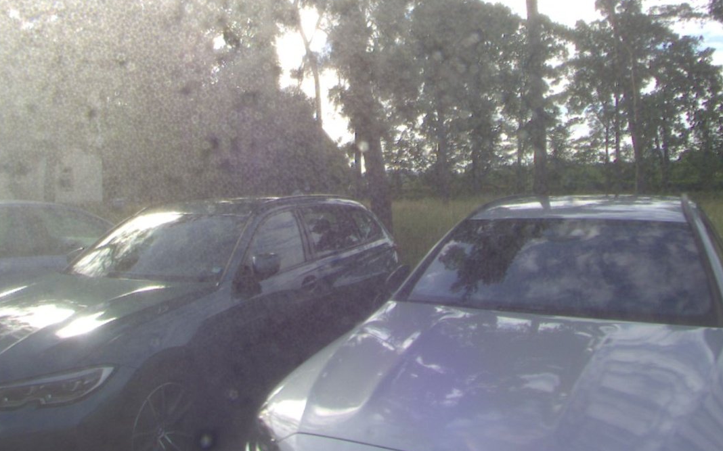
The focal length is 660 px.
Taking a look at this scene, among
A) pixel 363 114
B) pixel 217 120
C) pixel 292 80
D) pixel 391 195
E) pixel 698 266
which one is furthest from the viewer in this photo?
pixel 217 120

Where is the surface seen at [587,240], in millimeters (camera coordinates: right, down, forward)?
(1108, 69, 3401)

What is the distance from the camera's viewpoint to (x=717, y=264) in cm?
313

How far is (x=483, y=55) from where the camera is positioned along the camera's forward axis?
480 inches

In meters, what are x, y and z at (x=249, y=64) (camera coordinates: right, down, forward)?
(-3.94, -5.41, 22.79)

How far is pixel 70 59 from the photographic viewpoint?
23.3 metres

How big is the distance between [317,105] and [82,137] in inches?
1077

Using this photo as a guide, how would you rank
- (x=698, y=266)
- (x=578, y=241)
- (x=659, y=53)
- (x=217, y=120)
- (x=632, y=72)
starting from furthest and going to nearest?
1. (x=659, y=53)
2. (x=632, y=72)
3. (x=217, y=120)
4. (x=578, y=241)
5. (x=698, y=266)

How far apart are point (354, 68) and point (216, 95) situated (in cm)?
1485

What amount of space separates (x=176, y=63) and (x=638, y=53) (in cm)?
4912

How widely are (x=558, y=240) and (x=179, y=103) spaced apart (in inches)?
883

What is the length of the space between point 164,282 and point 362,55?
19.5 feet

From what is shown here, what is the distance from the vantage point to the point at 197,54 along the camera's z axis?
8.72 metres

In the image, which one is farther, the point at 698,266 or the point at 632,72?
the point at 632,72

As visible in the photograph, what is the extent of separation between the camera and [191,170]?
2393 centimetres

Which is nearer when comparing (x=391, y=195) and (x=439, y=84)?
(x=391, y=195)

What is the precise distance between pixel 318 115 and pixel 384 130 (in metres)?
2.21

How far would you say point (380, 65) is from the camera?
397 inches

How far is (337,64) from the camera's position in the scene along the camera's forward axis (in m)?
9.20

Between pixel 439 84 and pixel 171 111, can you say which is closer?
pixel 171 111

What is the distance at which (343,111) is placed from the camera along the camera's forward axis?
9.85 metres

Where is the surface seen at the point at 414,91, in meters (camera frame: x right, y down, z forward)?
(1.04, -2.58, 13.33)

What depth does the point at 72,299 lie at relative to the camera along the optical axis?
3782 mm
